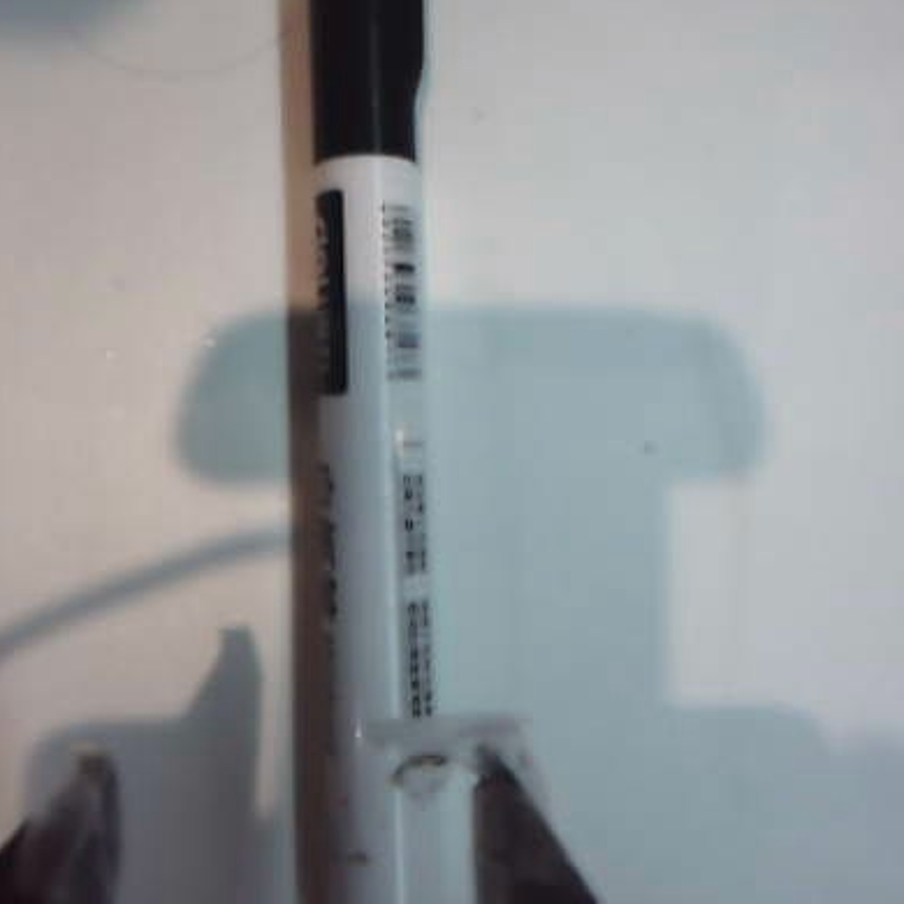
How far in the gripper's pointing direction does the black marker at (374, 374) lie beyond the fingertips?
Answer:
65 mm
